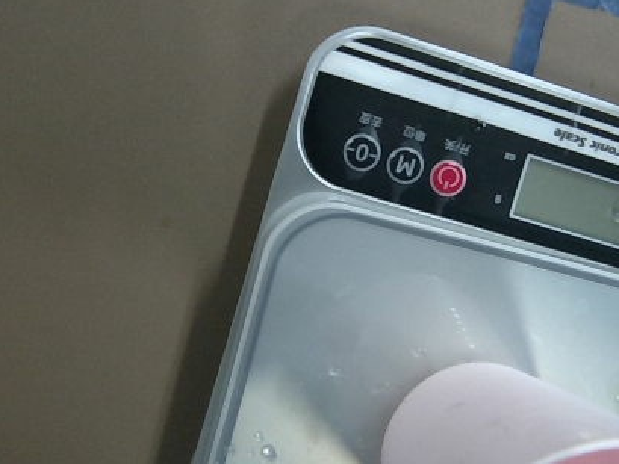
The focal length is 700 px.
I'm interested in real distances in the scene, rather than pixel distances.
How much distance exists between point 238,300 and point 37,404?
0.078 meters

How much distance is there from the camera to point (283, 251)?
0.209 meters

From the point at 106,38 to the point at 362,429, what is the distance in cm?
14.7

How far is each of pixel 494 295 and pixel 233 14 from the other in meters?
0.123

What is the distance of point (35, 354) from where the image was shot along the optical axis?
9.38 inches

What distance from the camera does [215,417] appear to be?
21.8 centimetres

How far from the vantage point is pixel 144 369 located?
0.242 metres

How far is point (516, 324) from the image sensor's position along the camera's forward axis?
21.7 centimetres

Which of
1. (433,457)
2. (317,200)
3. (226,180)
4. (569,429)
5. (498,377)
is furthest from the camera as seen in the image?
(226,180)

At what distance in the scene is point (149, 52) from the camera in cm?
22.8

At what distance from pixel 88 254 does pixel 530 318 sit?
0.143 m

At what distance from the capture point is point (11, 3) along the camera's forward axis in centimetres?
22.3

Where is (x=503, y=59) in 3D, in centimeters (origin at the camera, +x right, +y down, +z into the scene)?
(6.7, -6.0, 23.8)

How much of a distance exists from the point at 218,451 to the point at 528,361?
9.9 cm

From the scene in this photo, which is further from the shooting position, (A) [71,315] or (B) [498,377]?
(A) [71,315]

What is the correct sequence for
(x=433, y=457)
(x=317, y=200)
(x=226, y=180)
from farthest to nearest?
(x=226, y=180) > (x=317, y=200) > (x=433, y=457)

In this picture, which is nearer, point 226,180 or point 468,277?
point 468,277

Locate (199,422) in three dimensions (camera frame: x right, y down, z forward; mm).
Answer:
(-37, 65, 246)

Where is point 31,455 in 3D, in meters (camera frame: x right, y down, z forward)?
(-0.092, 0.074, 0.243)

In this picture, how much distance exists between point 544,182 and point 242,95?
0.103 metres

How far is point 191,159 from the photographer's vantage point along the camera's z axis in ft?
0.767

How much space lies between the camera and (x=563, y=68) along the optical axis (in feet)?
0.790

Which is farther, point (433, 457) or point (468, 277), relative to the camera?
point (468, 277)
